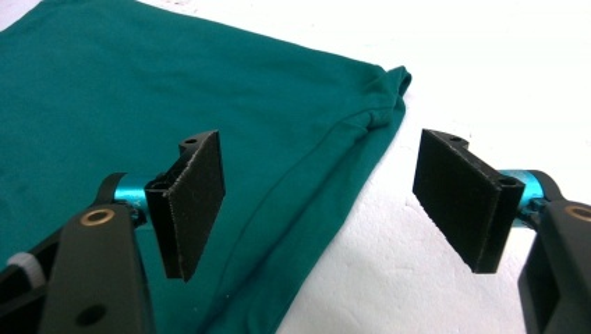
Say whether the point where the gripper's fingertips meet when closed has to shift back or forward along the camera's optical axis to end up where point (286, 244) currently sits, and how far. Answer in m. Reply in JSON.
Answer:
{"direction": "forward", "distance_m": 0.035}

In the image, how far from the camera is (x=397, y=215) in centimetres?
15.3

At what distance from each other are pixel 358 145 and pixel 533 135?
102 mm

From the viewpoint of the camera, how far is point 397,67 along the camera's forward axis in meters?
0.200

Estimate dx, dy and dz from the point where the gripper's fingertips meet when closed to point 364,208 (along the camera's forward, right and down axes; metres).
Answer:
(0.044, 0.027, 0.015)

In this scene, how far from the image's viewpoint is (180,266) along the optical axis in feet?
0.253

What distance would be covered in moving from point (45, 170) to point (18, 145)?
38 millimetres

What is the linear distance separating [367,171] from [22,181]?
0.207m

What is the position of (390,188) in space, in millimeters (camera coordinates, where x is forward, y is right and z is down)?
(162, 51, 12)

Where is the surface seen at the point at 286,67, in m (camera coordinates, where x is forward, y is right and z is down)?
(0.228, -0.007, -0.075)

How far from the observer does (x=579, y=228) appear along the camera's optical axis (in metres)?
0.063

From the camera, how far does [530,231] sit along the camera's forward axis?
0.138 meters

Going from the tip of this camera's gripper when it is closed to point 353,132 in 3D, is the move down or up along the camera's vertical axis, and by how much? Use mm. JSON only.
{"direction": "up", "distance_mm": 26}

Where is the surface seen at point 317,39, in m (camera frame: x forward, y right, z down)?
(0.254, 0.018, -0.107)

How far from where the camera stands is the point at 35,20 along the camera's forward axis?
0.307 metres

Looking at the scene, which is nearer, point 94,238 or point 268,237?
point 94,238

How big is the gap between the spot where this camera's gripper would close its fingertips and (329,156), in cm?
5.7

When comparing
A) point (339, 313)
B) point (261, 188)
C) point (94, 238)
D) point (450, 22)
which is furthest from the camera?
point (450, 22)

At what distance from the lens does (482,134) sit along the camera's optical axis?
7.03 inches

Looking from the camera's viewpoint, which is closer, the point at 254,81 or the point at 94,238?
the point at 94,238

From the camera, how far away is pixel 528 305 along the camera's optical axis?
0.069 meters

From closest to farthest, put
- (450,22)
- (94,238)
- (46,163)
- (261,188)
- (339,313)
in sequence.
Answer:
(94,238) < (339,313) < (261,188) < (46,163) < (450,22)

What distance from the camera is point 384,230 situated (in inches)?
5.84

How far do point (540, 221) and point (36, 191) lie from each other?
238 millimetres

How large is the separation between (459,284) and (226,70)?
20.5 cm

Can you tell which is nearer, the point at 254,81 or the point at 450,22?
the point at 254,81

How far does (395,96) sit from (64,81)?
0.254m
